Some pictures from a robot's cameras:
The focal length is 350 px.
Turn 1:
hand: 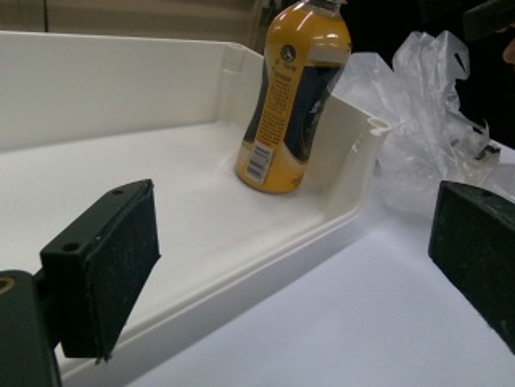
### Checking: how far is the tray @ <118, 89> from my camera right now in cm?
29.7

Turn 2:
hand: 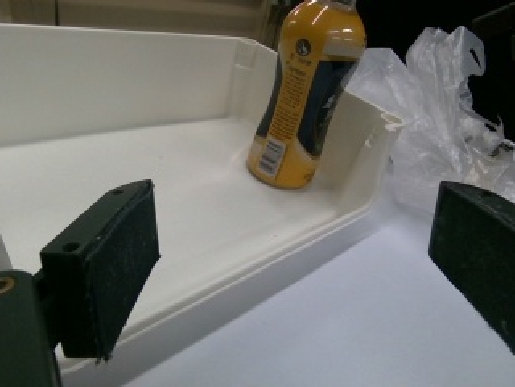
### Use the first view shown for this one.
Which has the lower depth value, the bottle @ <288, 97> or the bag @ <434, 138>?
bottle

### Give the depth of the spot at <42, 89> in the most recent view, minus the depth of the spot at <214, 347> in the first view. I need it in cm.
8.0

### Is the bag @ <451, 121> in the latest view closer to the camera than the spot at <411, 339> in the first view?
no

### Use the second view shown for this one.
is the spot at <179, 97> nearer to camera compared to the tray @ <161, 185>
no

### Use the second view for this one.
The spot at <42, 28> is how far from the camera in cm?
24.0

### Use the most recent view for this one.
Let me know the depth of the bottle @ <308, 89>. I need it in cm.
25.2

